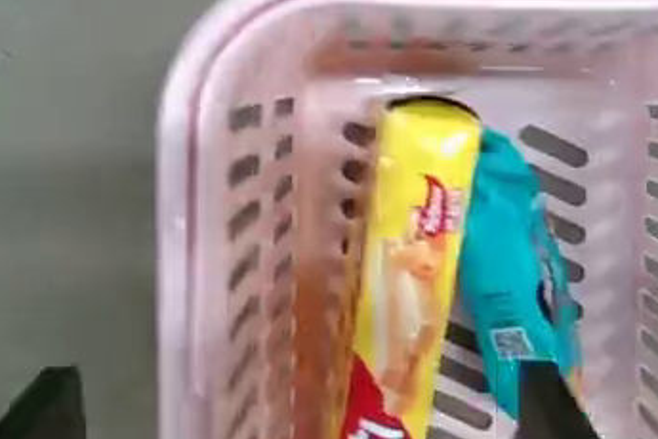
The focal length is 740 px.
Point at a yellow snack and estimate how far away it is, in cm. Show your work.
Pixel: (428, 146)
Endpoints: (355, 328), (441, 342)
Apparent size = √((441 − 355)² + (342 − 328)²) = 87 px
Physical size ≈ 3.0 cm
Depth = focal length × physical size / apparent size = 740 × 3.0 / 87 = 25.5 cm
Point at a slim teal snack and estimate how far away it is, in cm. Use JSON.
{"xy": [508, 250], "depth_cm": 30.0}
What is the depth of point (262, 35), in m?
0.203
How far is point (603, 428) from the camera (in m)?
0.350
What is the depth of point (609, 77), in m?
0.333
